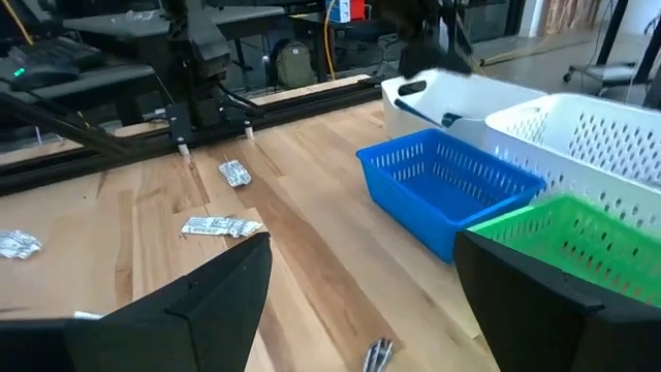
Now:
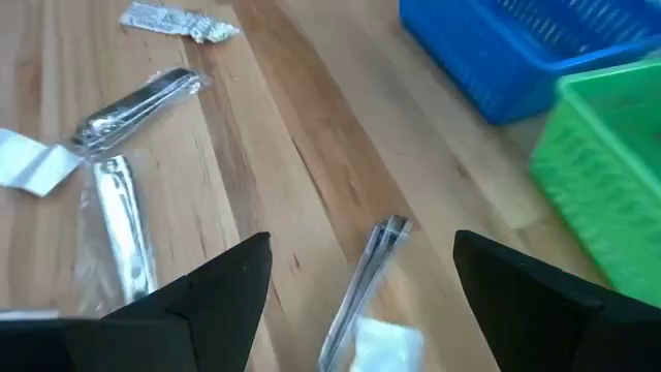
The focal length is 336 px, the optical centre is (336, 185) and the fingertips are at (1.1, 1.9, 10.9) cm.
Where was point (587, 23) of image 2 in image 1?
[492, 183]
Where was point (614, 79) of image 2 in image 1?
[509, 220]
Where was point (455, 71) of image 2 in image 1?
[412, 229]
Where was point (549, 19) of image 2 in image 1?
[471, 183]
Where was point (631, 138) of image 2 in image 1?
[541, 255]
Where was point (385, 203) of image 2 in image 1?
[376, 331]
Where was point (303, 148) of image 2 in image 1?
[313, 300]
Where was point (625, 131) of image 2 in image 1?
[534, 251]
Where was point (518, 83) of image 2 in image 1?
[447, 235]
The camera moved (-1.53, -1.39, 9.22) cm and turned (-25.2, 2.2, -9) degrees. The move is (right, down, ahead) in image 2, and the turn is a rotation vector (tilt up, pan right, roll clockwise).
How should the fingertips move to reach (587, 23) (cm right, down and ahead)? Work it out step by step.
In image 1: (492, 183)
Lens distortion: small
Corrected for the turn = (492, 183) rotated by (25.2, -2.2, 9) degrees = (500, 54)
Parallax in x = 500 − 587 = -87 px
Pixels from centre = 500 − 336 = 164 px
Depth = (focal length × move right − pixels from centre × move ahead) ÷ parallax = (336 × (-1.53) − 164 × 9.22) ÷ (-87) = (-514.08 − 1512.08) ÷ (-87) = -2026.16 ÷ (-87) = 23.3 cm
Right of the camera ≈ 17.6 cm
Down from the camera ≈ -11.4 cm
Offset = (right, down, depth) − fingertips = (17.6, -11.4, 23.3) − (1.1, 1.9, 10.9) = (16.5, -13.3, 12.4) cm
Between the fingers? no
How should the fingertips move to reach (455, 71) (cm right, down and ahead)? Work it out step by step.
In image 1: (412, 229)
Lens distortion: small
Corrected for the turn = (412, 229) rotated by (25.2, -2.2, 9) degrees = (405, 89)
Parallax in x = 405 − 455 = -50 px
Pixels from centre = 405 − 336 = 69 px
Depth = (focal length × move right − pixels from centre × move ahead) ÷ parallax = (336 × (-1.53) − 69 × 9.22) ÷ (-50) = (-514.08 − 636.18) ÷ (-50) = -1150.26 ÷ (-50) = 23.0 cm
Right of the camera = (x − centre x) × depth ÷ focal length = (455 − 336) × 23.0 ÷ 336 = 8.1 cm
Down from the camera = (y − centre y) × depth ÷ focal length = (71 − 185) × 23.0 ÷ 336 = -7.8 cm
Offset = (right, down, depth) − fingertips = (8.1, -7.8, 23.0) − (1.1, 1.9, 10.9) = (7.0, -9.7, 12.1) cm
Between the fingers? no
